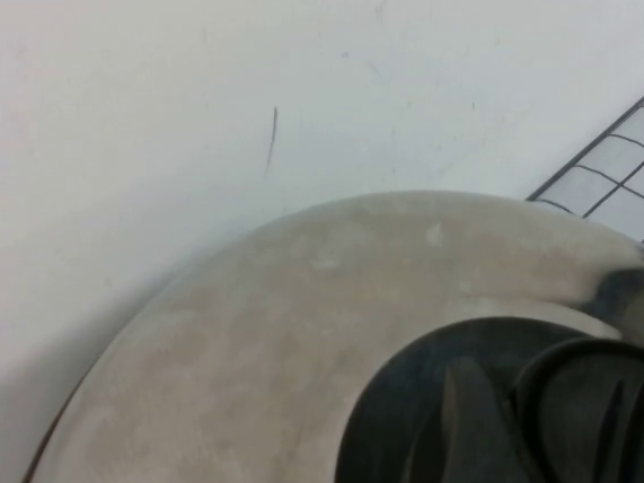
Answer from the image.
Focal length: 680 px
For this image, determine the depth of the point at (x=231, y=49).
~24.0 cm
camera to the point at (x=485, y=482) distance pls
~7.6 cm
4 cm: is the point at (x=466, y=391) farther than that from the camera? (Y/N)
Y
